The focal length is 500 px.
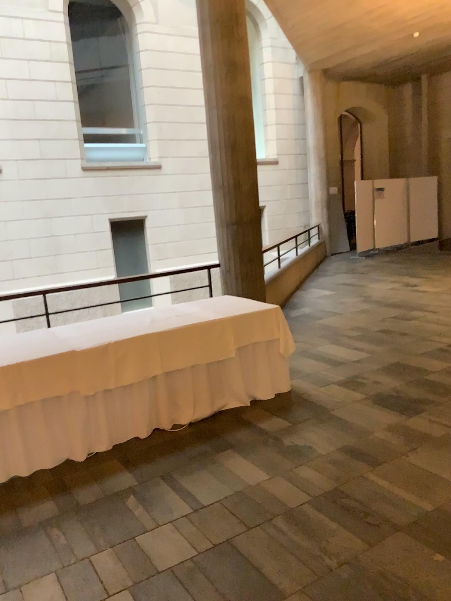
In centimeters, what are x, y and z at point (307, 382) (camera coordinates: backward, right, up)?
(-430, 71, -76)

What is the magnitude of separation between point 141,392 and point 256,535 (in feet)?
4.73

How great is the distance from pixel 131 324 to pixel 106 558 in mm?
1780

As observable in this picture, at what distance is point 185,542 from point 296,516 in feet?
1.84

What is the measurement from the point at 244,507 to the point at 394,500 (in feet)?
2.54

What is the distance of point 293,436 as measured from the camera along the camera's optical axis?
3375 millimetres

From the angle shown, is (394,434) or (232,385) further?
(232,385)

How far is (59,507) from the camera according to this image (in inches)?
110

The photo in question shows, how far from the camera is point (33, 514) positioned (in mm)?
2738

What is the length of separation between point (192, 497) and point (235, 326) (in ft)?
4.82

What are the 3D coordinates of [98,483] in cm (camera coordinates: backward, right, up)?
(-300, -75, -113)

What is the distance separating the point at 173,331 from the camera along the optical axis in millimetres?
3646

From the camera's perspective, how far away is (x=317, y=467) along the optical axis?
9.73 ft

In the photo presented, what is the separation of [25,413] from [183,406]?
1114mm

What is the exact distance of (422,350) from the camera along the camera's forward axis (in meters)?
4.89

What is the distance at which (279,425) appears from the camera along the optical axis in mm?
3580

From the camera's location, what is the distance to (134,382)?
351 cm

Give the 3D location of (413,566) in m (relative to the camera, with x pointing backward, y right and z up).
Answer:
(-2.13, 0.80, -1.16)

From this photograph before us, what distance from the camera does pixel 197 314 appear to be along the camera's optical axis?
4.01m
